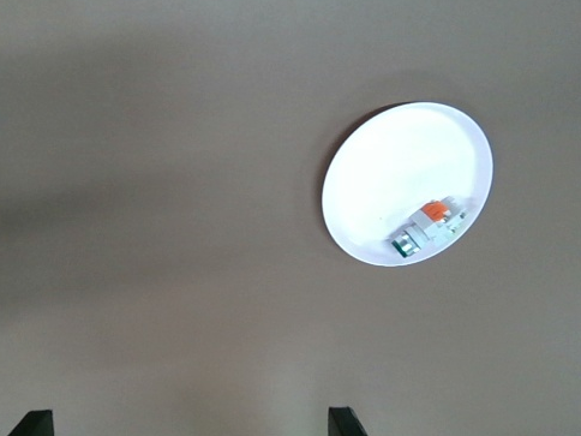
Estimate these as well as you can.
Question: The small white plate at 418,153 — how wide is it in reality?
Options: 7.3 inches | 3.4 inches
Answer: 7.3 inches

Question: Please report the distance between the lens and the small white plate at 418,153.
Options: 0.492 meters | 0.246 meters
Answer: 0.492 meters

